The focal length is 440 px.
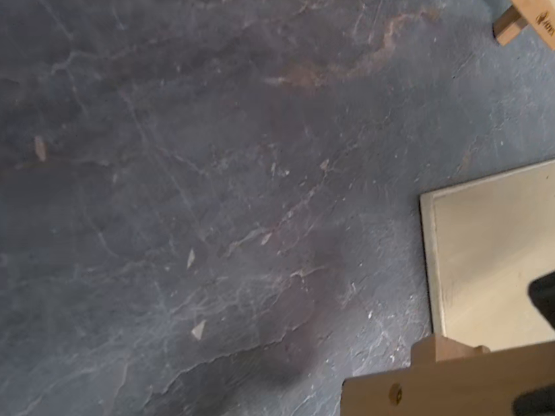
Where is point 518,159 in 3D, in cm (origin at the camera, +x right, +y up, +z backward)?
(23.2, 4.4, -38.4)

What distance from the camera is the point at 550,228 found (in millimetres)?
414

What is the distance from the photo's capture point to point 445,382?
0.405 feet

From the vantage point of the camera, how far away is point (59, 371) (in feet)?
0.466

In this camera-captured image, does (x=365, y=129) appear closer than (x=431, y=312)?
Yes

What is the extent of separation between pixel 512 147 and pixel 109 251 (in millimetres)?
355

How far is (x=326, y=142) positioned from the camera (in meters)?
0.213

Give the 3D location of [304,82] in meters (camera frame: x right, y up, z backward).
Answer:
(0.014, 0.054, -0.205)

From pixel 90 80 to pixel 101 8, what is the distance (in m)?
0.021

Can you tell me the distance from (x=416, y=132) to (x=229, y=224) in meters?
0.143

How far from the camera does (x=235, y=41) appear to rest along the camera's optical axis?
0.183m

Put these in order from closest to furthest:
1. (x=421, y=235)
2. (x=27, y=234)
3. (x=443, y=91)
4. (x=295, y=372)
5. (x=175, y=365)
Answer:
(x=27, y=234) < (x=175, y=365) < (x=295, y=372) < (x=421, y=235) < (x=443, y=91)

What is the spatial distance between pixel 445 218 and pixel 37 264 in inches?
8.44

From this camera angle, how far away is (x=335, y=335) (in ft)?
0.697

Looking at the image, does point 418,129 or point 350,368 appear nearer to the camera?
point 350,368

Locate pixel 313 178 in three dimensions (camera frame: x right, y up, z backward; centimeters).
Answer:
(1.9, 1.3, -20.7)

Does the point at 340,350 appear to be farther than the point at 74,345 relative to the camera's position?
Yes

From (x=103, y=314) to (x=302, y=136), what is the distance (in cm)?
10.1

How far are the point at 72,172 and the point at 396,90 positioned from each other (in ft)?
0.570

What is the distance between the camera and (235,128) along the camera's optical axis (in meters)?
0.181

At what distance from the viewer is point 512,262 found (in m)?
0.345

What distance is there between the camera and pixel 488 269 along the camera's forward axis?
1.022ft

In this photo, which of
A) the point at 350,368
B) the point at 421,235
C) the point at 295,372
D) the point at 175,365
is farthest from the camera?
the point at 421,235
